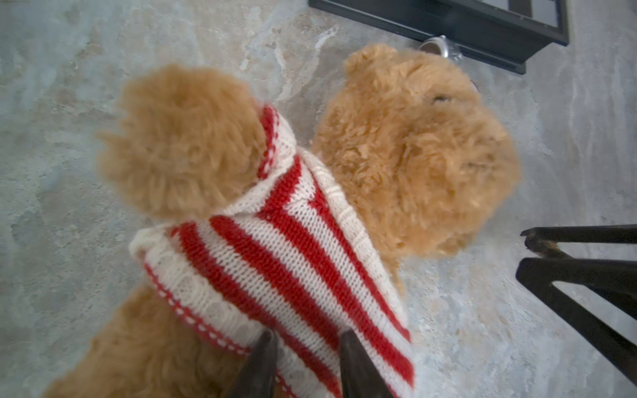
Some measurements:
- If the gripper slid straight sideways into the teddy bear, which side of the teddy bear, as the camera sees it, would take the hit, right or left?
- left
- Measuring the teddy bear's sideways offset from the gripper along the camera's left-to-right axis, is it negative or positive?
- positive
